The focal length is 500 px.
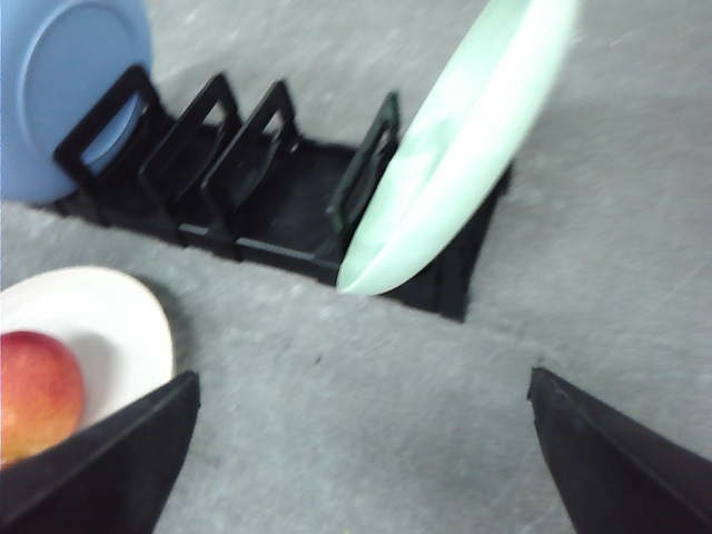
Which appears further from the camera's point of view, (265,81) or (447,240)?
(265,81)

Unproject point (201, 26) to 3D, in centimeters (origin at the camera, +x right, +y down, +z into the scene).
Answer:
(-18.1, -26.5, 56.0)

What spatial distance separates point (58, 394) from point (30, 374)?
0.019 metres

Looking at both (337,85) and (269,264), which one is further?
(337,85)

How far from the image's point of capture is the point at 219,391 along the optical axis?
0.311 meters

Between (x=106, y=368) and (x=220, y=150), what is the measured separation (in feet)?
0.611

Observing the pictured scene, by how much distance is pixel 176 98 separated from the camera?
49.3cm

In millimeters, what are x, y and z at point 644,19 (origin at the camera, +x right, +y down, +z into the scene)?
(235, -207, 424)

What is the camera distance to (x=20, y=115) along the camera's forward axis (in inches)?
12.27

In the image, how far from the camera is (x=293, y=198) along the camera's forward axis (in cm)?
38.0

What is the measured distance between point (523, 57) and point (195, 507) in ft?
0.887

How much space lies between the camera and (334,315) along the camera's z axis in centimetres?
32.4

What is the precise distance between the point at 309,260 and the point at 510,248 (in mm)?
130

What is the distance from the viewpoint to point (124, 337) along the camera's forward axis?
1.141ft

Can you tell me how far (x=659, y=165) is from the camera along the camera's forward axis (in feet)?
1.113

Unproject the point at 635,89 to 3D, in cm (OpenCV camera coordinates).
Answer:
(20.4, -13.3, 38.1)

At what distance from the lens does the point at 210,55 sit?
52.4cm

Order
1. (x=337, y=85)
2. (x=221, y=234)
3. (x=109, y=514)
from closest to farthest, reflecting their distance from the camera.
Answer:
(x=109, y=514), (x=221, y=234), (x=337, y=85)

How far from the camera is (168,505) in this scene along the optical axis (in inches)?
10.97

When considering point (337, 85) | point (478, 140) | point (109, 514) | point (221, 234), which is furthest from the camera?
point (337, 85)

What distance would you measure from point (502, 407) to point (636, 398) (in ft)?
0.223

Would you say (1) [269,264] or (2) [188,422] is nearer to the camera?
(2) [188,422]

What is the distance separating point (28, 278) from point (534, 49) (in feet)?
1.317
